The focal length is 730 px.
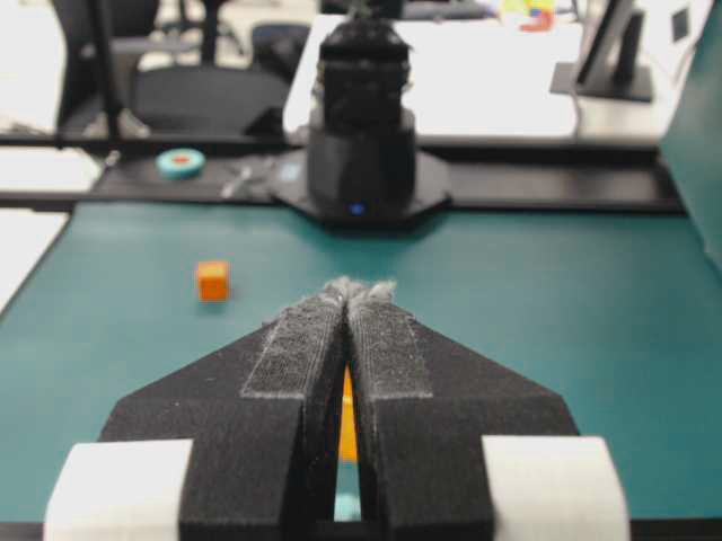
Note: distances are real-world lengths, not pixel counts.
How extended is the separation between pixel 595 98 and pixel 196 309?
0.818m

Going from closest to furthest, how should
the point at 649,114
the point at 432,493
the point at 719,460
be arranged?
1. the point at 432,493
2. the point at 719,460
3. the point at 649,114

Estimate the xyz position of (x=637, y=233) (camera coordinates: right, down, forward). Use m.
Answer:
(0.307, -0.051, 0.799)

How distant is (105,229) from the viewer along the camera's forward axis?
77.0cm

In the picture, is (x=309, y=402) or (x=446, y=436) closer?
(x=446, y=436)

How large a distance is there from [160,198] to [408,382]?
2.513 ft

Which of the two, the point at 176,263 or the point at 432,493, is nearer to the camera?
the point at 432,493

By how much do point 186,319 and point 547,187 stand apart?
469 millimetres

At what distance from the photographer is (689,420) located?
0.549m

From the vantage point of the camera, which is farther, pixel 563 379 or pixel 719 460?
pixel 563 379

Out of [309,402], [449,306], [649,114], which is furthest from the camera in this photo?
[649,114]

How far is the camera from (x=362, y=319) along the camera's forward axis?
0.128 m

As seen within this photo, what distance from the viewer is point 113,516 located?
0.257 feet

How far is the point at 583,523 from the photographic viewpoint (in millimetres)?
73

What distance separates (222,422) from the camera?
83 mm

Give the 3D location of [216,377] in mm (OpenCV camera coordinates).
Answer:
(-19, 13, 98)

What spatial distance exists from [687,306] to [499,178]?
0.966 ft

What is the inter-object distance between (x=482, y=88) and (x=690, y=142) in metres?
0.469

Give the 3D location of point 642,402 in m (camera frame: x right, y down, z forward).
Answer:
(0.221, 0.094, 0.566)

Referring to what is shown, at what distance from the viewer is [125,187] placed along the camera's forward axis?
0.862 meters

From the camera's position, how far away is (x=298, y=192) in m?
0.805

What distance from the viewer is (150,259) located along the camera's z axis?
0.722 meters

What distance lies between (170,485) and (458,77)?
1257mm
